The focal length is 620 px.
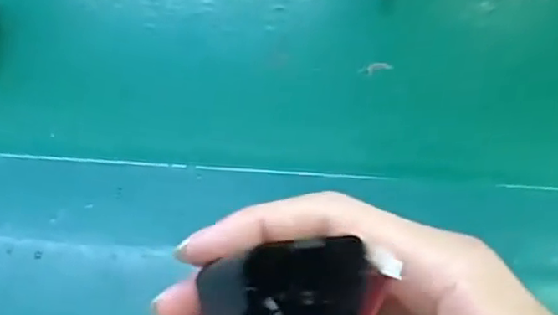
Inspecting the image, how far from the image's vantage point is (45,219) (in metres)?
0.327

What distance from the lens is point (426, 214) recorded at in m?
0.365

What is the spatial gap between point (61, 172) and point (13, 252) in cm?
5.1

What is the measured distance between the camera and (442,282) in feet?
0.561

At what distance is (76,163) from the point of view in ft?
1.107

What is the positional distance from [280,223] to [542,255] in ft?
0.710

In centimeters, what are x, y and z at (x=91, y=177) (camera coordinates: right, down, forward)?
(-10.5, 1.1, 33.7)

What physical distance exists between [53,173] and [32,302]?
71mm

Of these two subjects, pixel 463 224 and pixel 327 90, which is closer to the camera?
pixel 463 224

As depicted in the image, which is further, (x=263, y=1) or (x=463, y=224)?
(x=263, y=1)

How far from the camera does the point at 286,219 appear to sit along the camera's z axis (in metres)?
0.186

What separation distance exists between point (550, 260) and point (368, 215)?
0.204 m

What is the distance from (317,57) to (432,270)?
25.2 cm

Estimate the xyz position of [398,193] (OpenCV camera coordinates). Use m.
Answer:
(0.068, 0.021, 0.365)

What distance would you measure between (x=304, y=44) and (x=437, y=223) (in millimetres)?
139

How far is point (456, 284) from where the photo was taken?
170 millimetres

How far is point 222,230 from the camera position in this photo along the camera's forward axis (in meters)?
0.187

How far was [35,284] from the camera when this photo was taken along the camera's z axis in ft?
1.033

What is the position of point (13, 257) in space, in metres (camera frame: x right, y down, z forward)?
(-0.143, 0.053, 0.318)

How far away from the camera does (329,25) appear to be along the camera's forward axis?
0.416m
